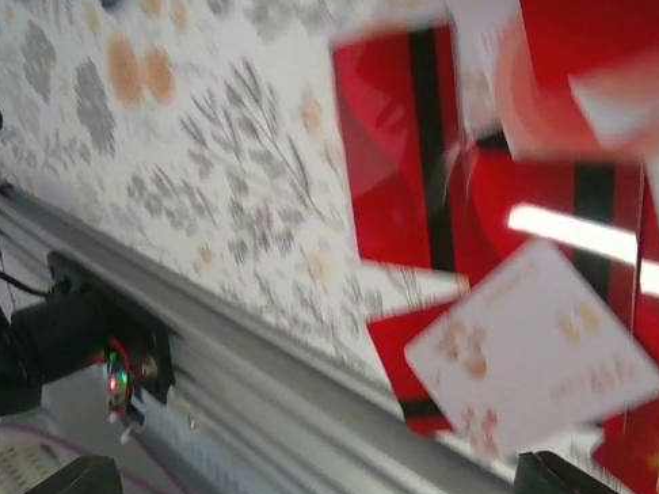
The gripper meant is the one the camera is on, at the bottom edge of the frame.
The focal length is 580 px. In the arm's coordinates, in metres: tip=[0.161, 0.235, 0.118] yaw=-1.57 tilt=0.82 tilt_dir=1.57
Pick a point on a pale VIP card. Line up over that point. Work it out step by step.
Pale VIP card: pixel (530, 365)
Where the gripper would land: (617, 277)
Gap right in the picture ≈ -0.020 m
Gap up in the picture ≈ -0.039 m
Picture right, in the arm's axes = (cos(yaw), sin(yaw)) = (cos(-1.57), sin(-1.57)) = (0.001, -1.000)
Picture up, in the arm's axes = (-sin(yaw), cos(yaw)) = (1.000, 0.001)
Move = gap right × picture right + gap up × picture up = -0.020 × (0.001, -1.000) + (-0.039) × (1.000, 0.001) = (-0.039, 0.020) m
Target = tip + move = (0.161, 0.235) + (-0.039, 0.020) = (0.122, 0.255) m
Distance to move = √((-0.039)² + 0.020²) = 0.044 m
Lined up already (within 0.02 m)? 0.044 ≥ 0.02, so no
